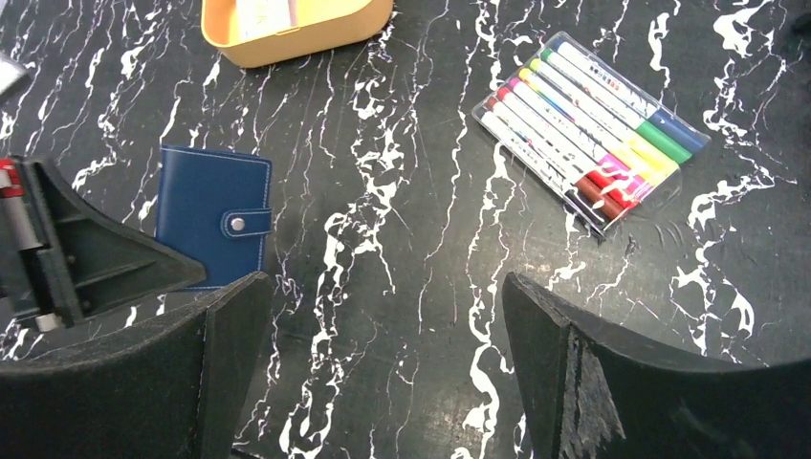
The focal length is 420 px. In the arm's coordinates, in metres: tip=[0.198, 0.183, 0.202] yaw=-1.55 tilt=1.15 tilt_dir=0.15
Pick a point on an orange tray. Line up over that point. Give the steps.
Orange tray: at (316, 33)
Spot straight below the gripper: (461, 314)
Error right in the image ≈ -0.118 m
Error up in the image ≈ 0.259 m
Image right, in the arm's axes = (cos(yaw), sin(yaw)) = (cos(-1.55), sin(-1.55)) = (0.021, -1.000)
Image up, in the arm's axes = (-sin(yaw), cos(yaw)) = (1.000, 0.021)
Move = error right · image right + error up · image up = -0.118 · (0.021, -1.000) + 0.259 · (1.000, 0.021) = (0.257, 0.123) m
Target = tip + move = (0.198, 0.183) + (0.257, 0.123) = (0.455, 0.306) m
Distance to move = √(0.257² + 0.123²) = 0.285 m
Lined up to begin with (within 0.02 m)? 0.285 ≥ 0.02, so no
